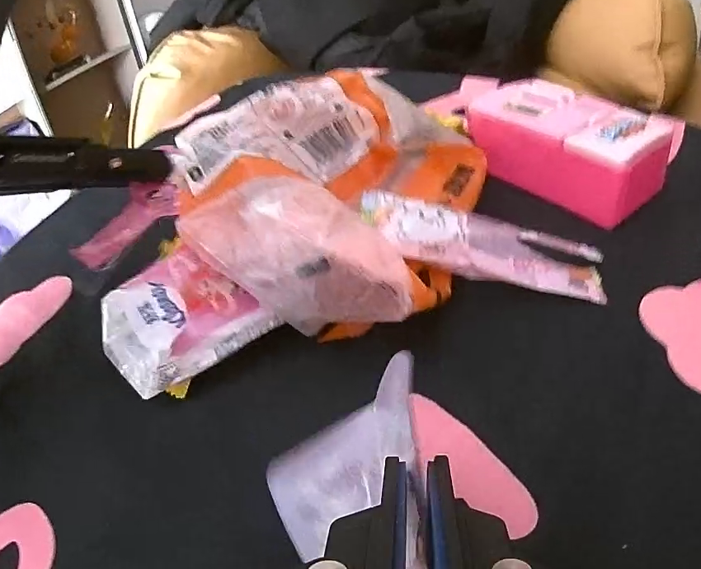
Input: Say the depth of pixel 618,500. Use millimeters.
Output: About 144 mm from the camera.
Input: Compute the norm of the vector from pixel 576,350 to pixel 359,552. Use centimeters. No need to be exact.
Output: It comes to 15 cm.
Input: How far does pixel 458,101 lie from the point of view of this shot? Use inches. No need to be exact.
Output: I'd say 16 in.
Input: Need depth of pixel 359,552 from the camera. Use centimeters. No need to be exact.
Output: Estimated at 8 cm.
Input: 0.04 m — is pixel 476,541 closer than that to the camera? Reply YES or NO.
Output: NO
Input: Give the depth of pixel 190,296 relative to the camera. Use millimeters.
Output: 218 mm.
